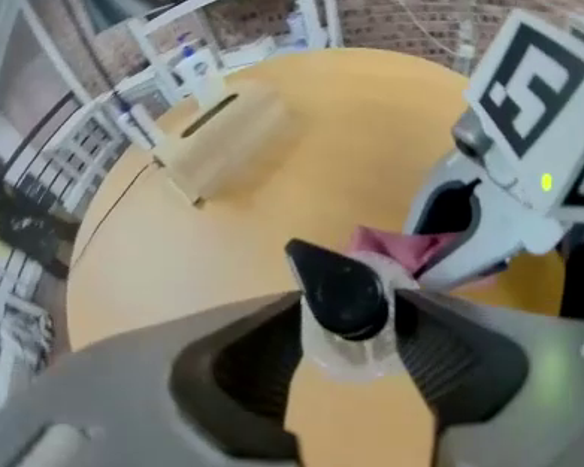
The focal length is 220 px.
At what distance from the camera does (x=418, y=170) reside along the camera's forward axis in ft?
0.870

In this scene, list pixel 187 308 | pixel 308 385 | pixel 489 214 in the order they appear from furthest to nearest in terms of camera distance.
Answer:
1. pixel 187 308
2. pixel 308 385
3. pixel 489 214

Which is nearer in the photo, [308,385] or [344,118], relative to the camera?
[308,385]

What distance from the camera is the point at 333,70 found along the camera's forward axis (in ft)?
1.583

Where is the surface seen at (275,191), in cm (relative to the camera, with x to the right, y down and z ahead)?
(-2.5, -6.0, 32.8)

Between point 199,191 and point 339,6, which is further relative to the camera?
point 339,6

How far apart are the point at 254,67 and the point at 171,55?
1228mm

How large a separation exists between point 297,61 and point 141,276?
678 mm

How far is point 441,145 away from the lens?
27.1 cm

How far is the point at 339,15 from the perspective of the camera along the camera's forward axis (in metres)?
0.991

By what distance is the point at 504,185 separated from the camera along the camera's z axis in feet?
0.284

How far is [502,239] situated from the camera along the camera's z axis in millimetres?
94

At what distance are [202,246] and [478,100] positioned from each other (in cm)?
34.3

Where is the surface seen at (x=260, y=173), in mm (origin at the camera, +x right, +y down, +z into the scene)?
(-52, -94, 357)

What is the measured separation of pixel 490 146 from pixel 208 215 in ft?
1.156

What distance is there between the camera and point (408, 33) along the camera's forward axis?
95.0 cm

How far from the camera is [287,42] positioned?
101.4 centimetres

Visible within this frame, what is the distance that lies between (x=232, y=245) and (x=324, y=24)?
1.521 metres

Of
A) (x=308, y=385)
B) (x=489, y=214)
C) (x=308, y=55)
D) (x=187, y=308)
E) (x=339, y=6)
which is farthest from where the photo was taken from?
(x=339, y=6)

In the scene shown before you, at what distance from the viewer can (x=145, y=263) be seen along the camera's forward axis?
0.347 m

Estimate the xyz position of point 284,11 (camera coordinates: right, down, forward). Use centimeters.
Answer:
(-12.9, -143.1, 104.7)

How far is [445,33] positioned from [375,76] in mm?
1253
